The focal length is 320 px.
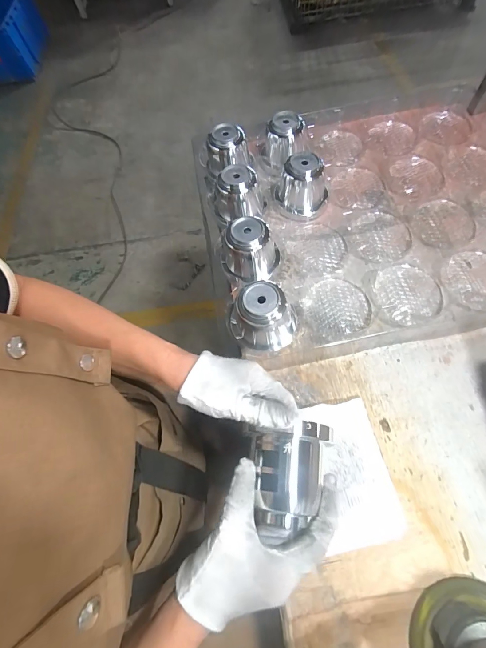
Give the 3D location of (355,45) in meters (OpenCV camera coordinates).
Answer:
(0.727, -1.806, 1.836)

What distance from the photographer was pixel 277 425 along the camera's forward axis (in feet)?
0.932

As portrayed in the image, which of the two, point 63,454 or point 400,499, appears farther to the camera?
point 400,499

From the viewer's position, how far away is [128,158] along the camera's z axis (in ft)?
5.502

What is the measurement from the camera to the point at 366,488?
0.378 metres

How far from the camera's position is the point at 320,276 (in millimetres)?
476

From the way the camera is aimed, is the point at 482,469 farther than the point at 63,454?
Yes

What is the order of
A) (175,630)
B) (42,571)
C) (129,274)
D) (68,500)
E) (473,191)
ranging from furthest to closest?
(129,274) > (473,191) > (175,630) > (68,500) > (42,571)

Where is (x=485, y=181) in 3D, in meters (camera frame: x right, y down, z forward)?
(0.422, -0.251, 0.512)

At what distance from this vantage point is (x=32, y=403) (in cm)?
21.6

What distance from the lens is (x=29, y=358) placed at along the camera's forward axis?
22.9 centimetres

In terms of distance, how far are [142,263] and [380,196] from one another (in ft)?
3.568

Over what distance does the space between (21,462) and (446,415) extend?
427 millimetres

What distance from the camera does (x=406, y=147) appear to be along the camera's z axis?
0.552 metres

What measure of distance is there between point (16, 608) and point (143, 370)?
17.6 centimetres

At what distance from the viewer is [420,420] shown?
1.298 feet

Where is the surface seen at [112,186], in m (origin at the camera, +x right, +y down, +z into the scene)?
(-0.709, -0.762, 1.691)

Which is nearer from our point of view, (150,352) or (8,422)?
(8,422)

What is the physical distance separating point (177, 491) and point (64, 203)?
5.767 ft

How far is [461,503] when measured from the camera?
1.193ft

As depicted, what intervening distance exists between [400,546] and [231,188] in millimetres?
488

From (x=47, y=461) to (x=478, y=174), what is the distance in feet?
2.328

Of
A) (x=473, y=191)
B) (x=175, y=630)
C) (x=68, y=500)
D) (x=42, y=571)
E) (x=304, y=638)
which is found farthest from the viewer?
(x=473, y=191)
